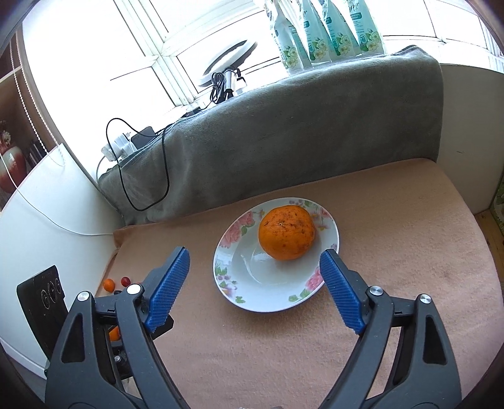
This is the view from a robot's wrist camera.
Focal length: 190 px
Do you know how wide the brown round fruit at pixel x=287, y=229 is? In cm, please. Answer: 7.2 centimeters
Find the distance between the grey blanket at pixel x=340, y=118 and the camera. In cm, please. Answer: 23.7 centimeters
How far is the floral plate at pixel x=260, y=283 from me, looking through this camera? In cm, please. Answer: 24.3 centimeters
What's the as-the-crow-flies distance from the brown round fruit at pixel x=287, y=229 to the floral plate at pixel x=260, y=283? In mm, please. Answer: 85 millimeters
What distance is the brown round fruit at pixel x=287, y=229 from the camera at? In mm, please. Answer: 227 millimeters
